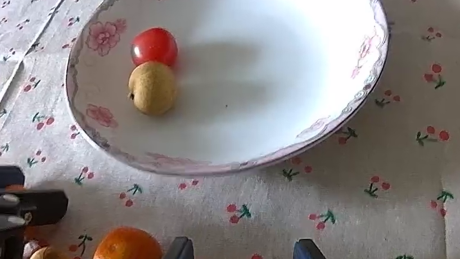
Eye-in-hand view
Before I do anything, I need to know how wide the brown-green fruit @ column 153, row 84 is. around 1.0 inches
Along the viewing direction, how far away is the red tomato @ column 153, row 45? around 9.3 inches
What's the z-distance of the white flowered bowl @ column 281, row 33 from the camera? around 10.0 inches
